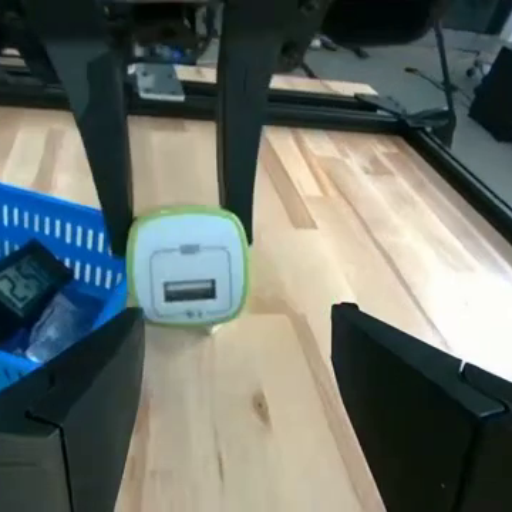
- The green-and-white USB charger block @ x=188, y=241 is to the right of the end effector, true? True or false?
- False
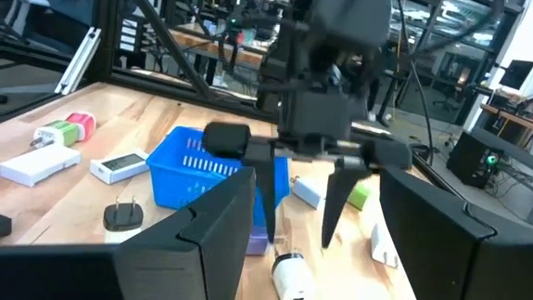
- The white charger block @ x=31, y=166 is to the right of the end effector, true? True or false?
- False
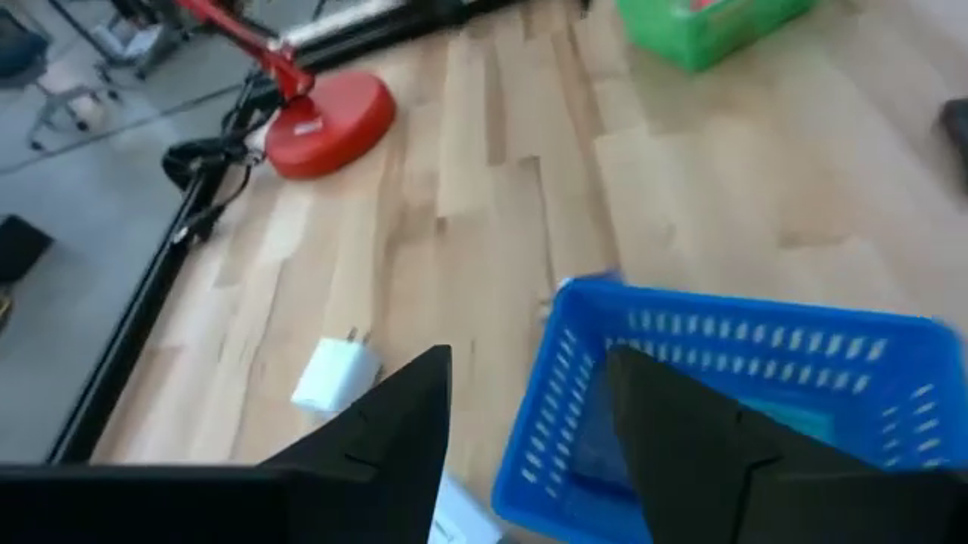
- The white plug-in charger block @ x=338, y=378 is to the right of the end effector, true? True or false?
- False
